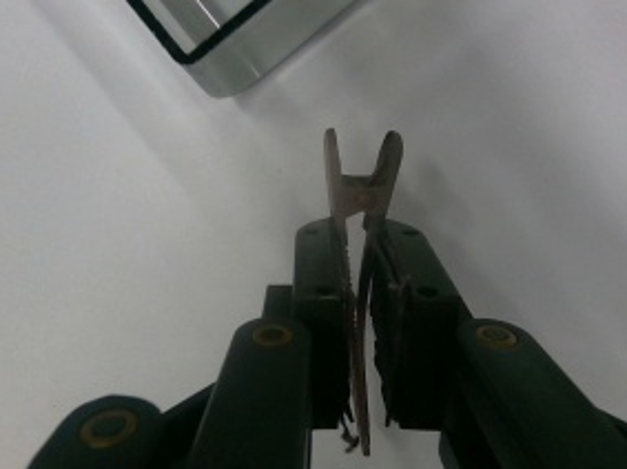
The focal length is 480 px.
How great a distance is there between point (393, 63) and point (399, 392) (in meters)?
0.09

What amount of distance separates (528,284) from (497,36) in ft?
0.23

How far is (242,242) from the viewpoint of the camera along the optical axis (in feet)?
0.44

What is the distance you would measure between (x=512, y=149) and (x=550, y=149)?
0.01 meters

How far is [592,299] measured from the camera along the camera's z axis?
0.14 meters

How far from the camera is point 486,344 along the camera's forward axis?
0.229 ft

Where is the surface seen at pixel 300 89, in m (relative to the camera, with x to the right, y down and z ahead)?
(-0.004, -0.039, 0.130)

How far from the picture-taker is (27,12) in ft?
0.41

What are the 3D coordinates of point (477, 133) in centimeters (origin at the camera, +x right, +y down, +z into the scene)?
(4.5, -2.8, 13.3)

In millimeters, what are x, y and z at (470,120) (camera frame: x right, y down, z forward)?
(43, -31, 133)

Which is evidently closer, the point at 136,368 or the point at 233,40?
the point at 233,40

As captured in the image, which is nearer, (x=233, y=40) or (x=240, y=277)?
(x=233, y=40)

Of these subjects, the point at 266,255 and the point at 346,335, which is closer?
the point at 346,335

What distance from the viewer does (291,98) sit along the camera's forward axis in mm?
130

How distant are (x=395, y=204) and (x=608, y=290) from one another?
0.07 meters

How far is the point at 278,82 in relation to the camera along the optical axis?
130 millimetres

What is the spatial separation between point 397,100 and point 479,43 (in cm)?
2.7

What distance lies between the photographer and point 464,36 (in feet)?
0.43

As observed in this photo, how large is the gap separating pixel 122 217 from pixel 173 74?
0.04m

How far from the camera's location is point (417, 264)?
85 millimetres

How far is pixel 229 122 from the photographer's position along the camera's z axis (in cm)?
13.0
